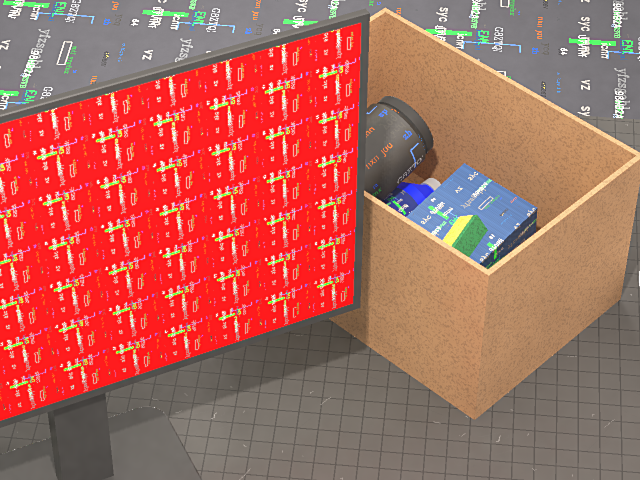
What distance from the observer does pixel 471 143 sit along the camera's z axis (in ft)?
7.345

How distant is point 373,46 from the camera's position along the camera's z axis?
2.247m

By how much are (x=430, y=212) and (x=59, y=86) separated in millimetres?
1645

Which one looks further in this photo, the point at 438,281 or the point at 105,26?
the point at 105,26

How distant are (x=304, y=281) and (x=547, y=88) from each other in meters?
1.807

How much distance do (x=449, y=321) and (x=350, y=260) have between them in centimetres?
14.9

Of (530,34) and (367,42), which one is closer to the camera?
(367,42)

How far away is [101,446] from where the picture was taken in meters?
1.948

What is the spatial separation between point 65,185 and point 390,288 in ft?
1.589

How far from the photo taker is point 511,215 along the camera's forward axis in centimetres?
210.9

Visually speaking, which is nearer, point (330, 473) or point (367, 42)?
point (367, 42)

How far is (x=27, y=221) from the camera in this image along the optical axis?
66.55 inches

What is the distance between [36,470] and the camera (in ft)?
6.531

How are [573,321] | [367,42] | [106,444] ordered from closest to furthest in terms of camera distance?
[367,42]
[106,444]
[573,321]

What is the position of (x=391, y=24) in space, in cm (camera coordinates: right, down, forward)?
(8.4, -25.4, 223.3)

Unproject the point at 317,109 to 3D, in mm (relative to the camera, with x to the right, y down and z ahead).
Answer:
(-2, -121, 1760)

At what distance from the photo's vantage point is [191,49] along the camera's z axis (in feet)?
12.152

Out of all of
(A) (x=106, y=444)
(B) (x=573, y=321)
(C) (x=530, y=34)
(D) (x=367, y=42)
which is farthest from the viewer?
(C) (x=530, y=34)

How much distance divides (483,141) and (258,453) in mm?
473

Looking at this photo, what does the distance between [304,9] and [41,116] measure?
7.285 feet

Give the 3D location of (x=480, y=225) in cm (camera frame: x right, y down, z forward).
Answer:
(17.7, -1.6, 209.0)

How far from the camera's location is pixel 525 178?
2200 millimetres

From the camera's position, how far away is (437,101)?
2.245m
